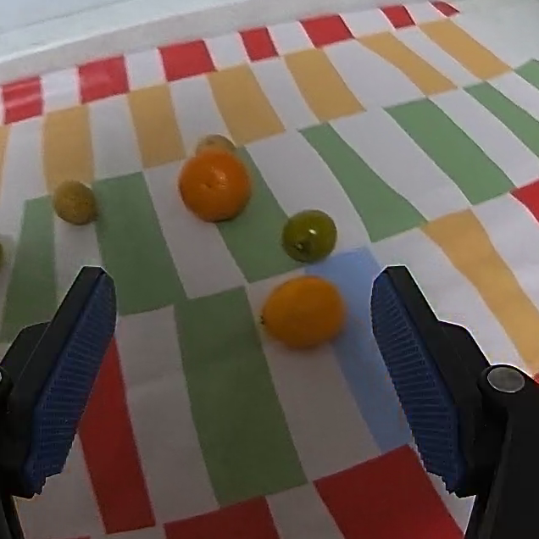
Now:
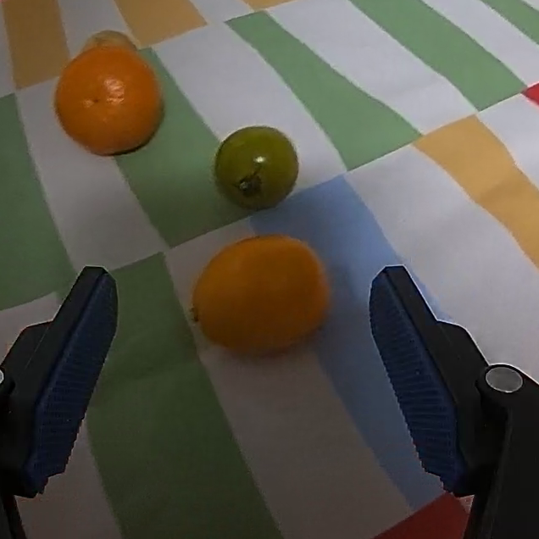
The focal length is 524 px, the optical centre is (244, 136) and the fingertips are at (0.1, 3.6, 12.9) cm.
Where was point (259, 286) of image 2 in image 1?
[301, 303]
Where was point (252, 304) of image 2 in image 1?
[296, 314]
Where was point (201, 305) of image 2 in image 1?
[266, 314]
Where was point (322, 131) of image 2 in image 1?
[357, 215]
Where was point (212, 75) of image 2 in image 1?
[286, 170]
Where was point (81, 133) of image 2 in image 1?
[195, 206]
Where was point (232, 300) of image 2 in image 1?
[285, 310]
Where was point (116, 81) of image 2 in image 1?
[222, 173]
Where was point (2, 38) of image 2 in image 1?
[130, 126]
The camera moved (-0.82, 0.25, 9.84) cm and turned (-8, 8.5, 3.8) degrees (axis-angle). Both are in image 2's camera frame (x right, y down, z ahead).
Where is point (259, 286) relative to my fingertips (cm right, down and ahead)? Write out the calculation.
Same point in image 1: (301, 303)
Lens distortion: too large to triangulate
Depth ≈ 13.1 cm
Right of the camera ≈ 0.4 cm
Down from the camera ≈ 3.9 cm
From the fingertips = (right, down, depth) − fingertips = (0.4, 3.9, 13.1) − (0.1, 3.6, 12.9) = (0.3, 0.3, 0.2) cm
Would closing now pinch that exact spot? yes
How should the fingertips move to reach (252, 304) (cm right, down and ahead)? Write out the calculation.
Same point in image 1: (296, 314)
Lens distortion: too large to triangulate
Depth ≈ 13.0 cm
Right of the camera = (x − centre x) × depth ÷ focal length = (252 − 244) × 13.0 ÷ 524 = 0.2 cm
Down from the camera = (y − centre y) × depth ÷ focal length = (304 − 136) × 13.0 ÷ 524 = 4.2 cm
From the fingertips = (right, down, depth) − fingertips = (0.2, 4.2, 13.0) − (0.1, 3.6, 12.9) = (0.1, 0.6, 0.1) cm
Would closing now pinch that exact spot? yes
